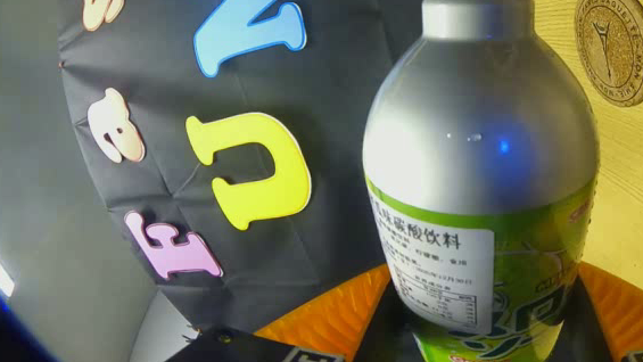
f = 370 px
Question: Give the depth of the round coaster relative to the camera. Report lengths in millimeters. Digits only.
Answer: 167

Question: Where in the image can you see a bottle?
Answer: (483, 151)

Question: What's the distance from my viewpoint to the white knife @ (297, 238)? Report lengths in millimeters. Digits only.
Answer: No white knife in this image.

